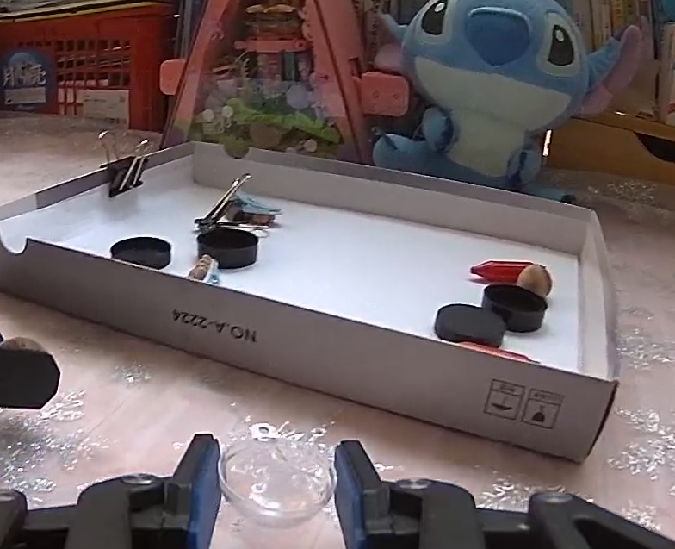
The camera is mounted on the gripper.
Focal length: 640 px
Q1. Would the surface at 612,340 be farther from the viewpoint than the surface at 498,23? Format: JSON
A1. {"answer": false}

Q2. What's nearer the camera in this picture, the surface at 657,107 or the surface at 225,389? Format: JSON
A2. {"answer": "surface at 225,389"}

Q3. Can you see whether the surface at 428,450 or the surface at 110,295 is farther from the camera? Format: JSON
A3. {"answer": "surface at 110,295"}

